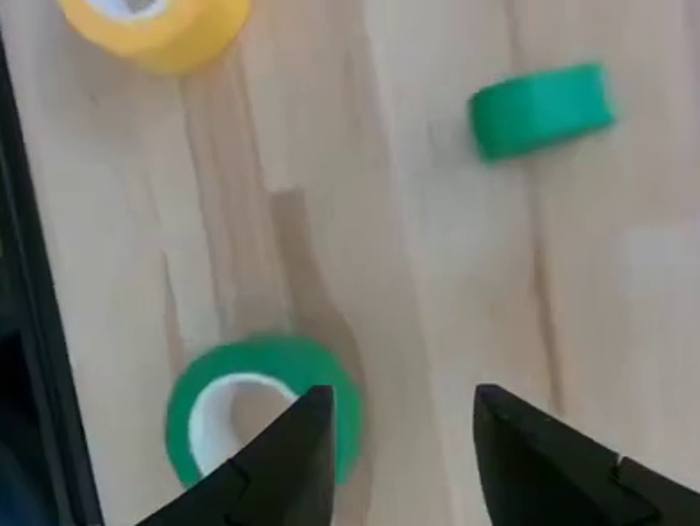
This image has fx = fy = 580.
(1) Left/right offset of the green roll @ [545, 107] with respect to the end effector in cm?
Solution: Right: 3.8 cm
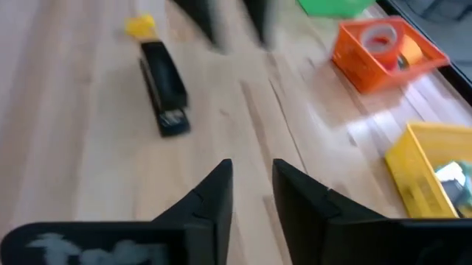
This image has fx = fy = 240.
(2) Left/right offset of the orange basket @ [369, 76] with respect to the end effector in cm?
Solution: Right: 17.9 cm
